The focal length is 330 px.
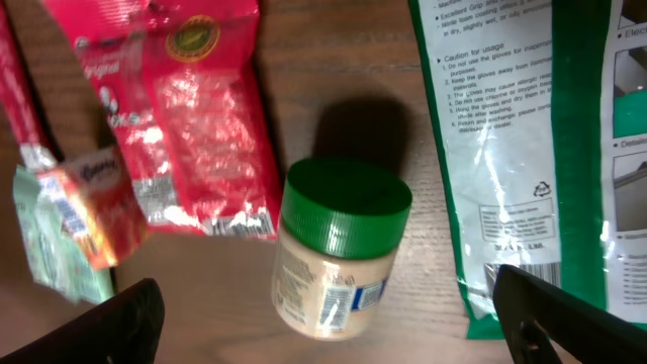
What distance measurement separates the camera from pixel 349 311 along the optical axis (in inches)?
6.51

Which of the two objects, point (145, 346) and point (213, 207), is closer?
point (145, 346)

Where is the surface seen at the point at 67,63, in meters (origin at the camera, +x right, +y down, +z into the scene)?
(-0.178, -0.083, 0.229)

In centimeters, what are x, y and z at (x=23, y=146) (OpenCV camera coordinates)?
(-23.0, -2.7, 25.2)

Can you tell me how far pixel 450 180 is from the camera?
0.588 ft

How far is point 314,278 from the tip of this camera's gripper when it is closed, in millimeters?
63

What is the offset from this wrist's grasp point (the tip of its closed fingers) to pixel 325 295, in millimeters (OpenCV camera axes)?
(2, 21, 65)

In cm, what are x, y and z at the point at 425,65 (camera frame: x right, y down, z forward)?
(5.2, -5.7, 16.2)

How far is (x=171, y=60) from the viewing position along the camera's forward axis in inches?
6.62

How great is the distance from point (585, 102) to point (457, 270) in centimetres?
11.1

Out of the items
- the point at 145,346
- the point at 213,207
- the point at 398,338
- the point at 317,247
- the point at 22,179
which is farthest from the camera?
the point at 22,179

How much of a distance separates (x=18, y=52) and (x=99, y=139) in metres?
0.08

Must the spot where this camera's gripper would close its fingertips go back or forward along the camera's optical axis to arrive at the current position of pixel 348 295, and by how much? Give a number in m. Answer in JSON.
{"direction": "forward", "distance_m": 0.065}

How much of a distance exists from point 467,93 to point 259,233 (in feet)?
0.47

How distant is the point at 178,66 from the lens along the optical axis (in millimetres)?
168

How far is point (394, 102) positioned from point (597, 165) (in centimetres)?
10.0

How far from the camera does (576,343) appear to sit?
62mm

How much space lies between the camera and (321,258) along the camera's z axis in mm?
153

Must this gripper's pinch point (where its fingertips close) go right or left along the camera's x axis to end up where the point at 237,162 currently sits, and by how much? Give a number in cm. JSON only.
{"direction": "left", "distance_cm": 4.8}

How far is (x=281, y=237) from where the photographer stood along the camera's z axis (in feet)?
0.55

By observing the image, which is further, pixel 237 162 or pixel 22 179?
pixel 22 179

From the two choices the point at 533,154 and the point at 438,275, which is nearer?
the point at 533,154

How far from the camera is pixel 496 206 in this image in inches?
6.81

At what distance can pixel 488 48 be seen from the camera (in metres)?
0.14

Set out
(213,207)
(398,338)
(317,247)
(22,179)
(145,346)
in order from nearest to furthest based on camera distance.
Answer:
(145,346) < (317,247) < (213,207) < (398,338) < (22,179)

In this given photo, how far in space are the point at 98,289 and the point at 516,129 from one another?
352 mm

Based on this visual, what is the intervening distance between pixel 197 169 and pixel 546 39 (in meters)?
0.18
